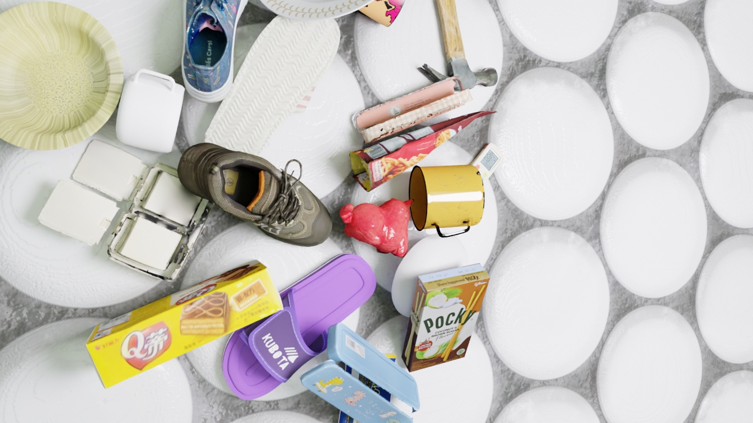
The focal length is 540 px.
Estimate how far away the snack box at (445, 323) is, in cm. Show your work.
Opposite edges: (479, 264), (409, 371)
Physical size across the view: about 19.5 cm
Size in the image = sqrt((479 - 409)^2 + (371 - 264)^2) = 128 px
Distance from the camera = focal length * physical size / size in the image = 540 * 19.5 / 128 = 82.3 cm
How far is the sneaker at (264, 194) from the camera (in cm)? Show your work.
Opposite edges: (184, 151), (330, 232)
Physical size across the view: about 22.2 cm
Size in the image = sqrt((330 - 184)^2 + (232 - 151)^2) = 167 px
Distance from the camera = focal length * physical size / size in the image = 540 * 22.2 / 167 = 71.8 cm
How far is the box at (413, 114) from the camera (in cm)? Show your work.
Opposite edges: (359, 132), (469, 89)
Physical size across the view: about 18.3 cm
Size in the image = sqrt((469 - 359)^2 + (132 - 89)^2) = 118 px
Distance from the camera = focal length * physical size / size in the image = 540 * 18.3 / 118 = 83.7 cm
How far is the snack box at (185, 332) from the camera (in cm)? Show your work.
Opposite edges: (92, 361), (271, 281)
Physical size across the view: about 25.8 cm
Size in the image = sqrt((271 - 92)^2 + (361 - 281)^2) = 196 px
Distance from the camera = focal length * physical size / size in the image = 540 * 25.8 / 196 = 71.1 cm
